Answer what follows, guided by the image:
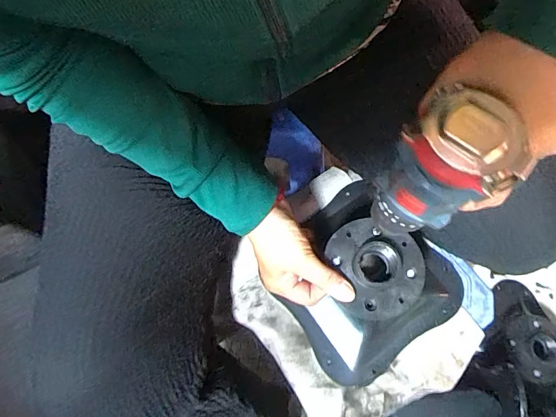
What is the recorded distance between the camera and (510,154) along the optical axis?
0.692 ft

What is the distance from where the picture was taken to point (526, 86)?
0.21m

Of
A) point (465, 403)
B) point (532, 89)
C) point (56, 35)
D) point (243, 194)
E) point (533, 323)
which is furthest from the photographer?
point (533, 323)

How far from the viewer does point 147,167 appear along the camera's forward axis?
13.48 inches

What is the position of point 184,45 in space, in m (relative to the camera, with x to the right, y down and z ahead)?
(-0.073, -0.126, 0.307)

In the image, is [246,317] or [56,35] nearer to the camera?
[56,35]

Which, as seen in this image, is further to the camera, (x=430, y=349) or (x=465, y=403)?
(x=465, y=403)

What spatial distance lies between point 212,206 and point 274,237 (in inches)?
2.44

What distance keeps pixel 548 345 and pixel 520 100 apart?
1.771 feet

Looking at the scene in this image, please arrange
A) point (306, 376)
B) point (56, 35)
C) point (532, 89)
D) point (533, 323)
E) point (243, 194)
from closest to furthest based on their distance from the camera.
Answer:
point (532, 89)
point (56, 35)
point (243, 194)
point (306, 376)
point (533, 323)

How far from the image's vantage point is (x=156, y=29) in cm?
29.2

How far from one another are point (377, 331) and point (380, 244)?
11.1cm

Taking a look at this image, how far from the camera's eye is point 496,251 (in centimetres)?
42.1

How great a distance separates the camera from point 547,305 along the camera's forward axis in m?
0.69

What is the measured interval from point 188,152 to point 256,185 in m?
0.07

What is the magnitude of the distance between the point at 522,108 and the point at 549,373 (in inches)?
21.20

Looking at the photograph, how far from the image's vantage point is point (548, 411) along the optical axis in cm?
53.6

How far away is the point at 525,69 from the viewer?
0.697 ft

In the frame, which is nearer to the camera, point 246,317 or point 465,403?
point 246,317

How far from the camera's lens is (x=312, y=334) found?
0.43 metres

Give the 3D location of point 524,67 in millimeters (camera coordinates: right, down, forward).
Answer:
(132, -76, 212)

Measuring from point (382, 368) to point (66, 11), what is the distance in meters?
0.42

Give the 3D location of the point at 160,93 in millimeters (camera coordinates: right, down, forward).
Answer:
(-95, -93, 320)
